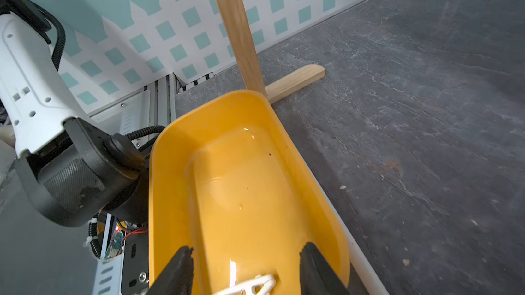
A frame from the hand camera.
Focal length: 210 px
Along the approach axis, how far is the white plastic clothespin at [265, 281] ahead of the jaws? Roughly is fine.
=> Around 0.07 m forward.
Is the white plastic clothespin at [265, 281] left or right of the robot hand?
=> It's right for the white plastic clothespin at [265, 281].
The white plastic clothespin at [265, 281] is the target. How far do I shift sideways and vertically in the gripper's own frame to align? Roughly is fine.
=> The gripper should go 0.02 m right and 0.12 m down.
